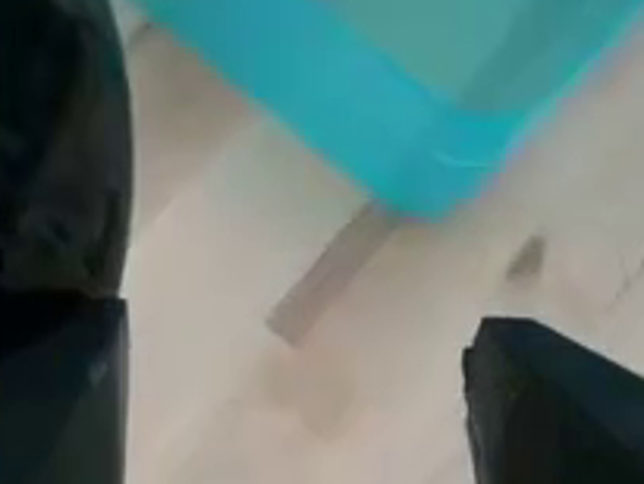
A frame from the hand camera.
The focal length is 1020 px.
Is point (133, 42) nearer to the point the photo was taken from than point (309, 400)? (yes/no)
no

Farther one, point (133, 331) or point (545, 451)?
point (133, 331)

Let me know the depth of point (592, 300). In centimetres, please. Roughly is fine.
31

Depth reading at point (45, 341)? In centimetres, please. Roughly is fine.
9

